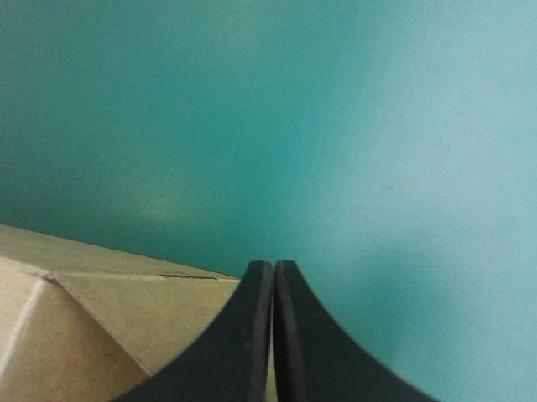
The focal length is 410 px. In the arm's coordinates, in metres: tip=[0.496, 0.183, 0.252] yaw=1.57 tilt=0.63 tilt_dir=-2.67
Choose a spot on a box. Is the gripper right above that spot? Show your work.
Box: at (101, 310)
Where the gripper would land: (345, 276)
Offset right in the picture ≈ -0.055 m
Offset up in the picture ≈ -0.008 m
Picture right, in the arm's axes = (cos(yaw), sin(yaw)) = (cos(1.57), sin(1.57)) = (0.001, 1.000)
Picture up, in the arm's axes = (-sin(yaw), cos(yaw)) = (-1.000, 0.001)
Move = offset right × picture right + offset up × picture up = -0.055 × (0.001, 1.000) + (-0.008) × (-1.000, 0.001) = (0.008, -0.055) m
Goal = tip + move = (0.496, 0.183) + (0.008, -0.055) = (0.504, 0.128) m
Distance to move = √(0.008² + (-0.055)²) = 0.056 m
Lined up (within 0.02 m)? 0.056 ≥ 0.02, so no
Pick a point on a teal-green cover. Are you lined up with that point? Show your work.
Teal-green cover: at (336, 126)
Where the gripper would land: (345, 276)
Offset right in the picture ≈ -0.004 m
Offset up in the picture ≈ 0.103 m
Picture right, in the arm's axes = (cos(yaw), sin(yaw)) = (cos(1.57), sin(1.57)) = (0.001, 1.000)
Picture up, in the arm's axes = (-sin(yaw), cos(yaw)) = (-1.000, 0.001)
Move = offset right × picture right + offset up × picture up = -0.004 × (0.001, 1.000) + 0.103 × (-1.000, 0.001) = (-0.103, -0.004) m
Goal = tip + move = (0.496, 0.183) + (-0.103, -0.004) = (0.393, 0.179) m
Distance to move = √((-0.103)² + (-0.004)²) = 0.103 m
Lined up (within 0.02 m)? 0.103 ≥ 0.02, so no
